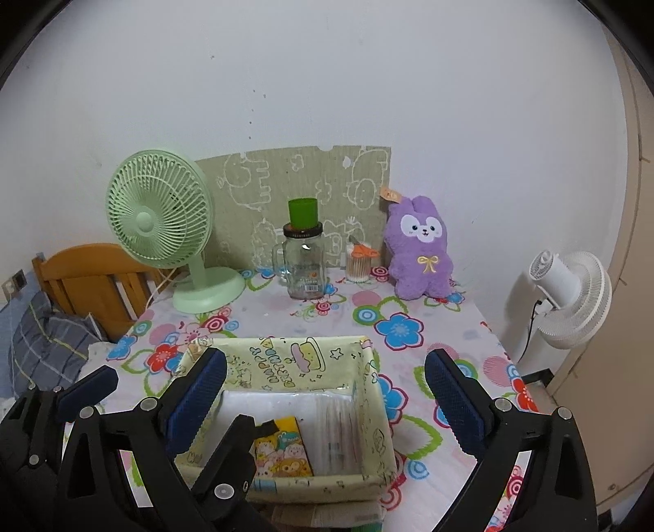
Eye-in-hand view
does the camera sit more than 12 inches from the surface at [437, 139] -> yep
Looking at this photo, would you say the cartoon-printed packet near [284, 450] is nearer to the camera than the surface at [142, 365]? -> yep
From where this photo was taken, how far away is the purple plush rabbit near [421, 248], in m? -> 0.452 metres
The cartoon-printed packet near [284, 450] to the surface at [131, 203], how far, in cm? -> 39.7 centimetres
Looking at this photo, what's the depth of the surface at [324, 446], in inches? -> 8.3 inches
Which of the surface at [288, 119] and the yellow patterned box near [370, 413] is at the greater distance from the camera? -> the surface at [288, 119]
